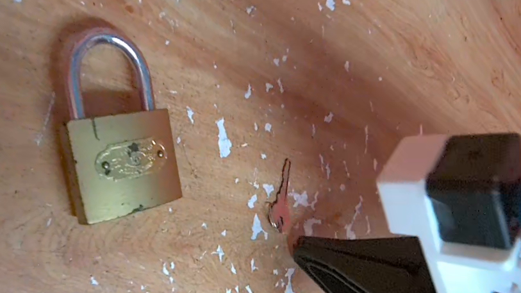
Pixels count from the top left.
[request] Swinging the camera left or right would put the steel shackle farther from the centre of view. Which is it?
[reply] right
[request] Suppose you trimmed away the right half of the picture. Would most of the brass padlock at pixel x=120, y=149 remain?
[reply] yes
